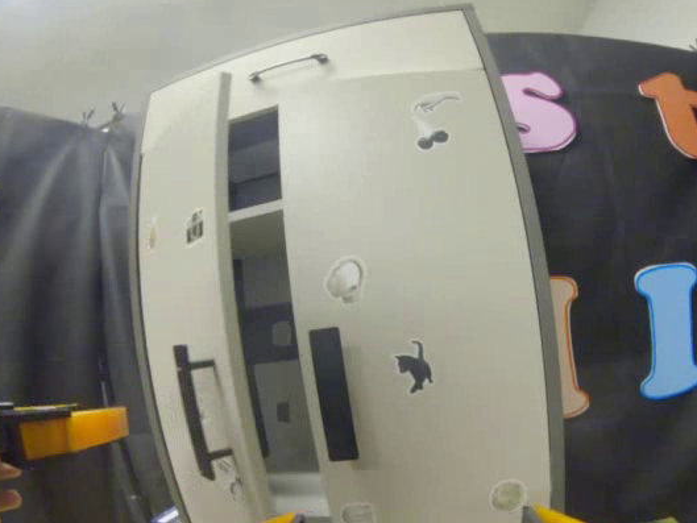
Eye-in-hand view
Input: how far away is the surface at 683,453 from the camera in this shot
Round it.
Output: 64 cm
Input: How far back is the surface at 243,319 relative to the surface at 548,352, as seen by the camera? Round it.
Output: 44 cm
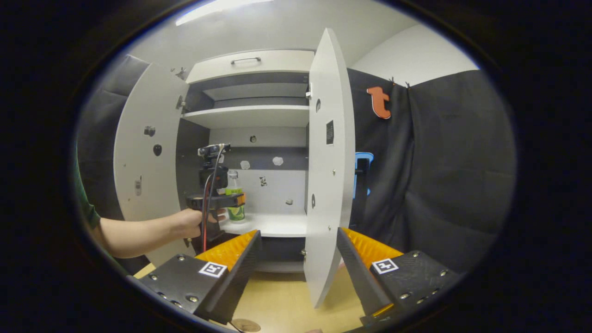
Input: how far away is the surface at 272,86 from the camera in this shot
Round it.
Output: 54 cm
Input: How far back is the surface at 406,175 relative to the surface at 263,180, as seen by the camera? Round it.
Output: 16 cm
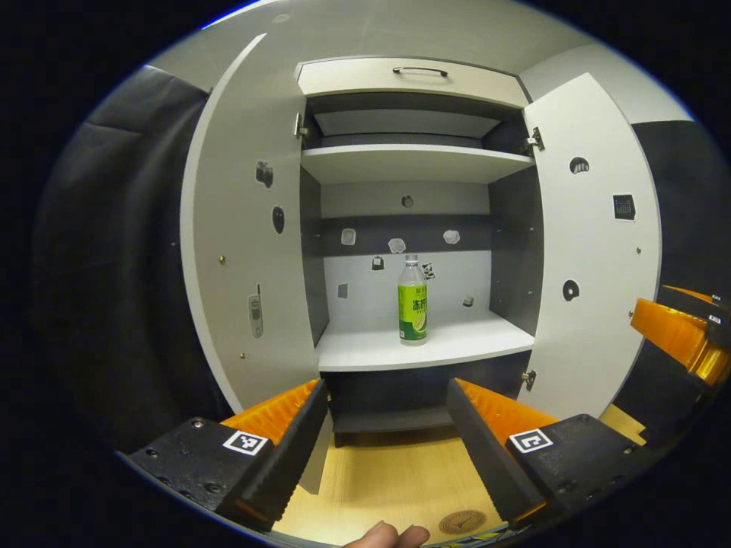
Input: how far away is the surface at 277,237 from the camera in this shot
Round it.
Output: 29 cm
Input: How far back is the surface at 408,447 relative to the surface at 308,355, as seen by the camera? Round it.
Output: 9 cm
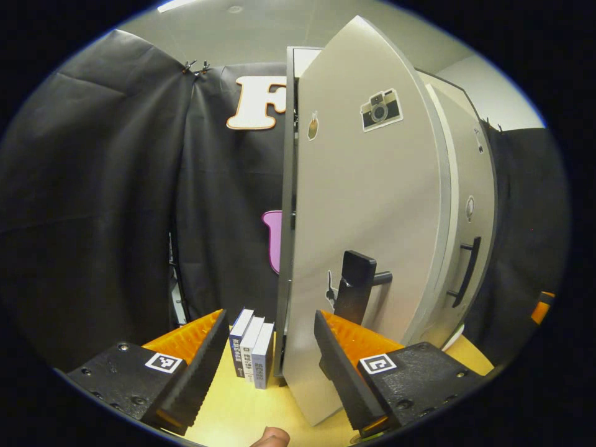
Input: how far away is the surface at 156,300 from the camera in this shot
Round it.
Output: 49 cm
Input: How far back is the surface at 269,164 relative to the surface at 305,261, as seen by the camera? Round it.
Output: 37 cm
